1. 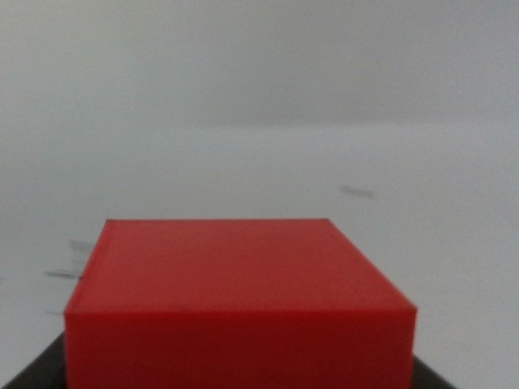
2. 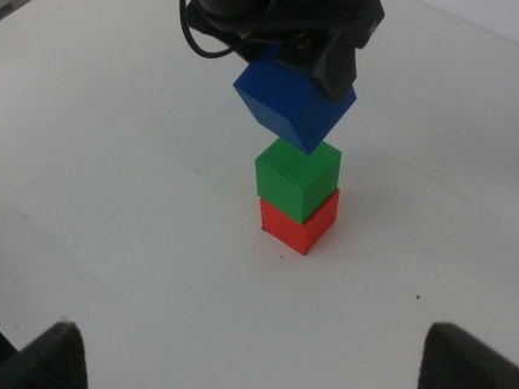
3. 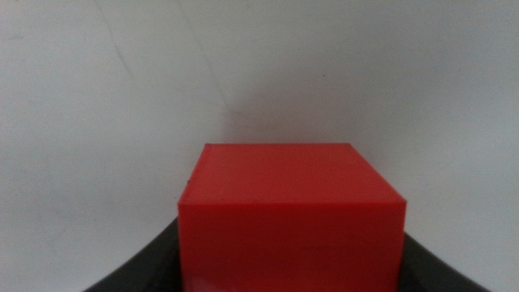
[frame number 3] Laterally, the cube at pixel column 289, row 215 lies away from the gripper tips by 0.1 centimeters to the right.
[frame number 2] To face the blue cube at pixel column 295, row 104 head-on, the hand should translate 3.5 centimeters to the right and 2.7 centimeters up.
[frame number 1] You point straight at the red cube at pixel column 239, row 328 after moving 0.1 centimeters to the right and 2.9 centimeters up.
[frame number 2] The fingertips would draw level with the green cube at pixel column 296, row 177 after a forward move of 31.1 centimeters.
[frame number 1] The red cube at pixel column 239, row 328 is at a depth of 8.2 centimeters.
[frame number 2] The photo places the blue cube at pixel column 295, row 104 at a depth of 31.0 centimeters.
